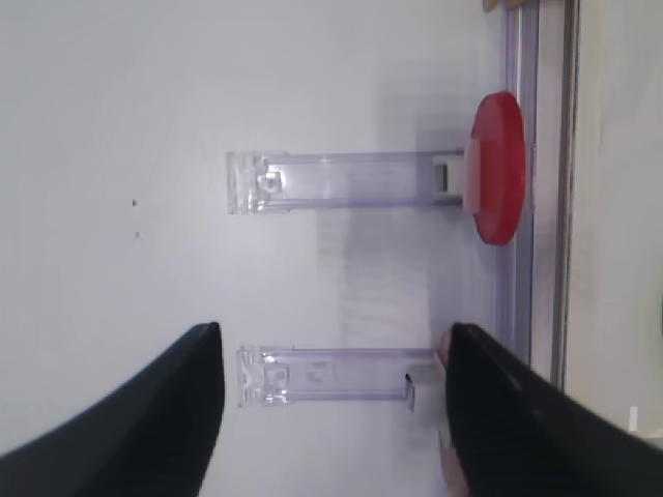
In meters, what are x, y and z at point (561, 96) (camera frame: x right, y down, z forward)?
(0.136, -0.077, 0.305)

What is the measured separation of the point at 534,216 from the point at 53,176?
0.300 metres

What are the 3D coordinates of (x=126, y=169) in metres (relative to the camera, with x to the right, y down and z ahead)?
(-0.129, -0.035, 0.320)

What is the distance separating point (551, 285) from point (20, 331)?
34.2 cm

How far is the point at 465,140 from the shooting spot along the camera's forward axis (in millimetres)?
312

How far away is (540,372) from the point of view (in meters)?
0.325

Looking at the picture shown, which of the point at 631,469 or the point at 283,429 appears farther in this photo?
the point at 283,429

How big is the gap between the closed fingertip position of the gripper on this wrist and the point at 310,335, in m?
0.213

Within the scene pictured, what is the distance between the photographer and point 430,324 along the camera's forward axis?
327 mm

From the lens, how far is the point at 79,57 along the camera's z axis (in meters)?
0.313

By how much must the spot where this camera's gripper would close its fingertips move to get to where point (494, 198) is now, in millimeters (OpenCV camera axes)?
(78, -41, 128)

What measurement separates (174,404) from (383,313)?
24.7cm

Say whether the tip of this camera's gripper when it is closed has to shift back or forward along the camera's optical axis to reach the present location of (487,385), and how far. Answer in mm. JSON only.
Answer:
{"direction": "back", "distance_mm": 28}

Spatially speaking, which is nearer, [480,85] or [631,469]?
[631,469]

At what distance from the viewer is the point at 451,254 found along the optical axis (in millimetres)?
321

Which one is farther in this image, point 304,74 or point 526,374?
point 304,74

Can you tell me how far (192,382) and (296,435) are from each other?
26.3 centimetres

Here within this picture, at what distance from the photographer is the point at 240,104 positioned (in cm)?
31.3

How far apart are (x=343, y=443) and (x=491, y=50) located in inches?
10.44

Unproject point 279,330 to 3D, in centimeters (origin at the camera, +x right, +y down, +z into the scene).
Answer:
(-3.5, 6.8, 32.9)

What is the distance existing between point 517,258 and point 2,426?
356 mm

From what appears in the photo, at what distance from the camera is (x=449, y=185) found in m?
0.274

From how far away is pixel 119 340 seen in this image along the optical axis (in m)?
0.333

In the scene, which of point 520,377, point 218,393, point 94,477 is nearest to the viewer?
point 94,477

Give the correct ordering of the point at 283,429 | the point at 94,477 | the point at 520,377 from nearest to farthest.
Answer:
the point at 94,477, the point at 520,377, the point at 283,429

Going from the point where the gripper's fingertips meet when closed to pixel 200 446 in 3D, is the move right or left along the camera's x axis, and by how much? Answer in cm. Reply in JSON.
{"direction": "left", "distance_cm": 2.7}

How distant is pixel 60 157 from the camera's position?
320 millimetres
